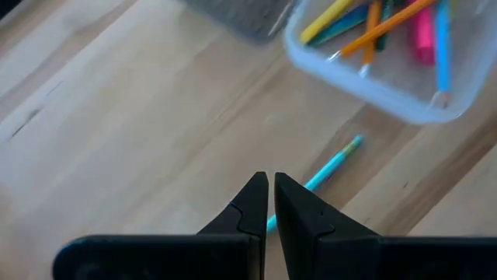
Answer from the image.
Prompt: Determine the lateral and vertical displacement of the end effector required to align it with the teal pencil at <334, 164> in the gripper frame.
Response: 5.4 cm to the right and 2.7 cm down.

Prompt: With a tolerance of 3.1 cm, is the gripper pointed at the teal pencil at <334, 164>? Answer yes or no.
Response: No.

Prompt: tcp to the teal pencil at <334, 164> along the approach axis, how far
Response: 8.0 cm.

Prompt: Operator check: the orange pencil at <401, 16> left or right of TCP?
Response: Right.

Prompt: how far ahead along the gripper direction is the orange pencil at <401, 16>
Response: 11.0 cm.

